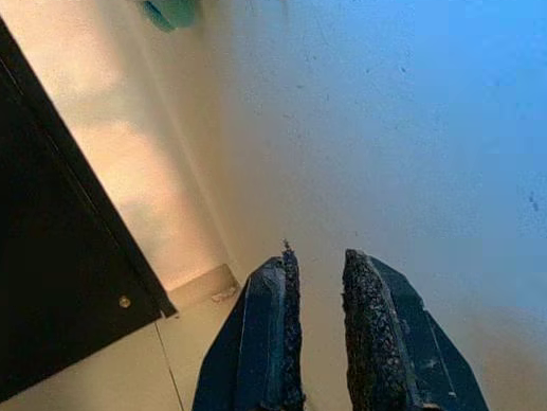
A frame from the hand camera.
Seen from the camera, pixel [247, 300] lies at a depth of 87mm.
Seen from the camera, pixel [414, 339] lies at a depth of 76mm.
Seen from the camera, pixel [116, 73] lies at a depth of 841mm.
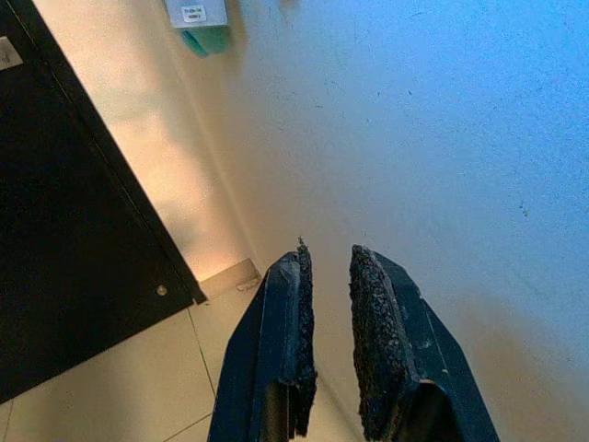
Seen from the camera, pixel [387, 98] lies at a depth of 224mm.
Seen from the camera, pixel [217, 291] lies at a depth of 1097mm.
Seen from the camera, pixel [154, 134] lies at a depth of 869mm.
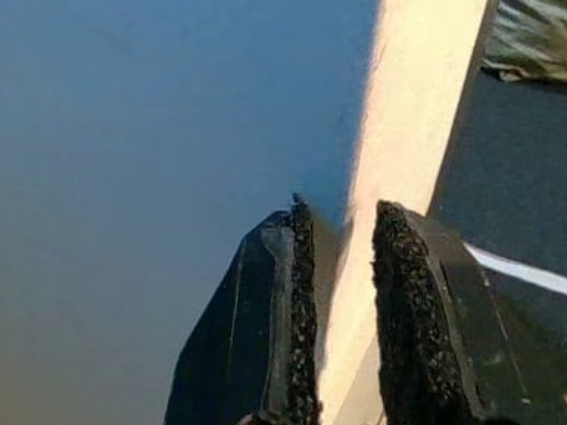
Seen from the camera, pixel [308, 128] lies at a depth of 101mm.
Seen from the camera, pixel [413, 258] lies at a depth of 88mm.
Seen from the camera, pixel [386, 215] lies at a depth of 101mm.
